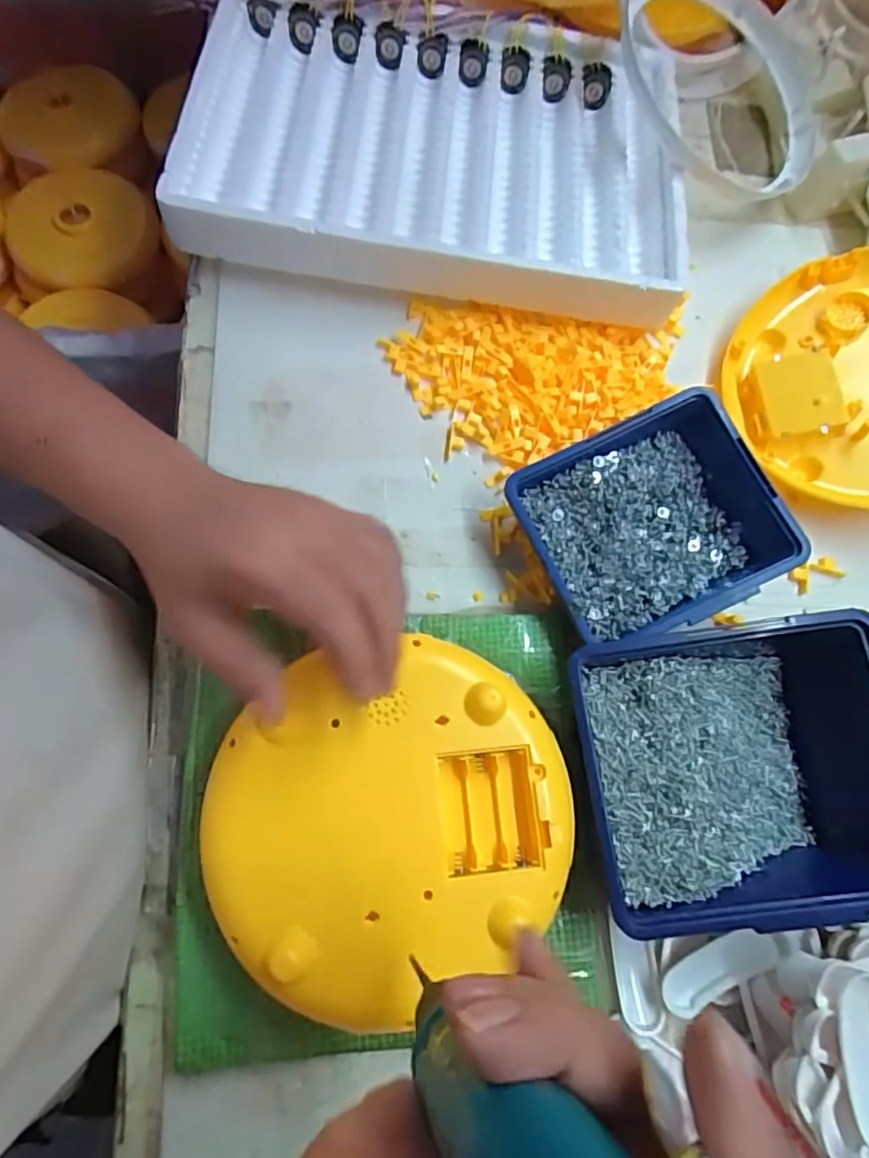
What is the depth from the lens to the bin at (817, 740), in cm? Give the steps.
Edge pixels: (715, 629), (715, 934)
Actual span across the view: about 17.1 cm
Span in pixels = 934 - 629 = 305 px
Focal length: about 600 px
Depth = focal length * actual span / span in pixels = 600 * 17.1 / 305 = 33.6 cm
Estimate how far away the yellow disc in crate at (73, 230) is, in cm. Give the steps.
Edge pixels: (4, 235), (160, 235)
Actual span across the view: about 20.0 cm
Span in pixels = 160 - 4 = 156 px
Depth = focal length * actual span / span in pixels = 600 * 20.0 / 156 = 76.9 cm
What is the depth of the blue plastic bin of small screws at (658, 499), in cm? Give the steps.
Edge pixels: (548, 576), (760, 470)
Actual span across the view: about 14.3 cm
Span in pixels = sqrt((760 - 548)^2 + (576 - 470)^2) = 237 px
Depth = focal length * actual span / span in pixels = 600 * 14.3 / 237 = 36.2 cm
